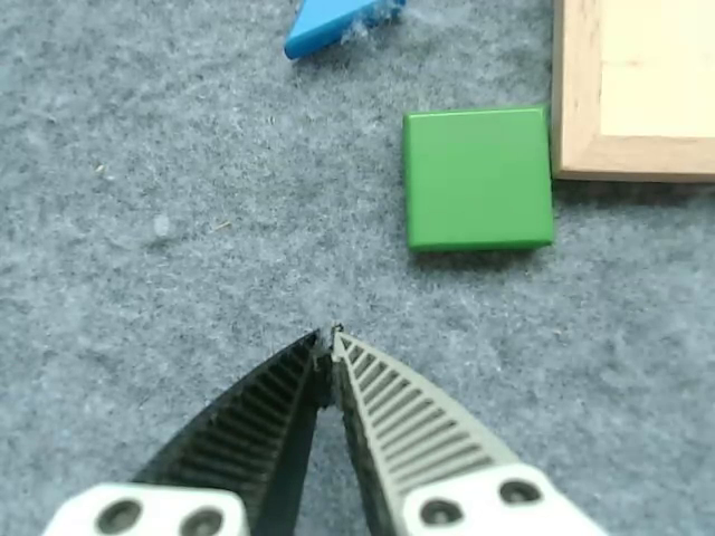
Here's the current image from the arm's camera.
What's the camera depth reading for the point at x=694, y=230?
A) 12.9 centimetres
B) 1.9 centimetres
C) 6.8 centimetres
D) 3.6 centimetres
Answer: A)
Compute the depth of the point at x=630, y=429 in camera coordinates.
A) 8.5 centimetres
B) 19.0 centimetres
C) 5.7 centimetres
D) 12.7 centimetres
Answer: D)
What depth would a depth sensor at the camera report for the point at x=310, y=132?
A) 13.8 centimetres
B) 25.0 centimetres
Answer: A)
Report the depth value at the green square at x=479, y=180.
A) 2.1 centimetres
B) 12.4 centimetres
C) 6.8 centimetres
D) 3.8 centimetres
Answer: B)
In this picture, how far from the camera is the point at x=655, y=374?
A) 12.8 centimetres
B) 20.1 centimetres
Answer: A)
